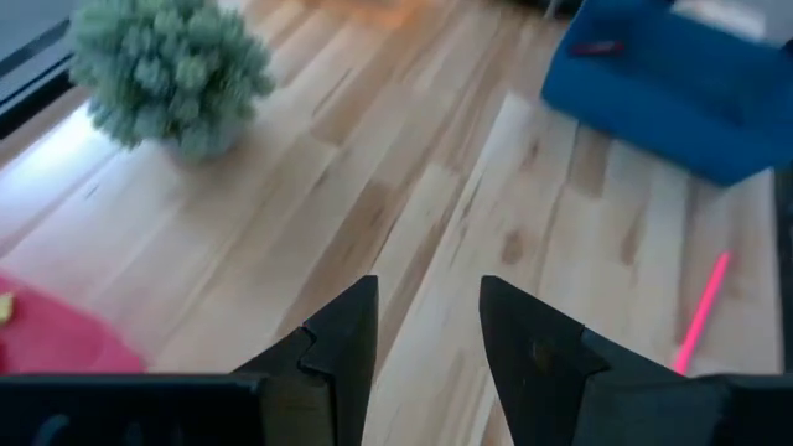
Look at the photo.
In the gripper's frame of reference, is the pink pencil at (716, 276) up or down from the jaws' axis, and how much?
It's 4.7 in down.
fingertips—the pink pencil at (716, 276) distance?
Close to 15.8 in.
